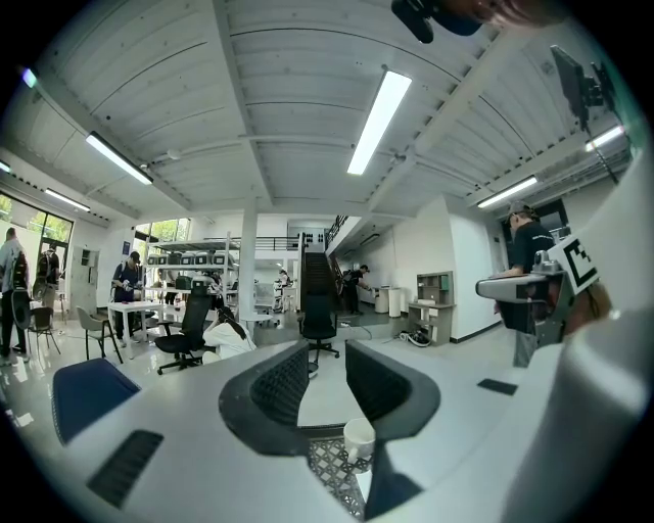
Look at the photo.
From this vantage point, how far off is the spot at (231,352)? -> 1.22 metres
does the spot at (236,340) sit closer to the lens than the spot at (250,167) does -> yes
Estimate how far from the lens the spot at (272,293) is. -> 2.98 metres
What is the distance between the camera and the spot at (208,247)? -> 2.47 metres
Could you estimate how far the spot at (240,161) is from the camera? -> 1.83 metres
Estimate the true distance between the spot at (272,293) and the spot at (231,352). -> 1.78 metres
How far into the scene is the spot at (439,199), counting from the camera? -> 2.52 metres
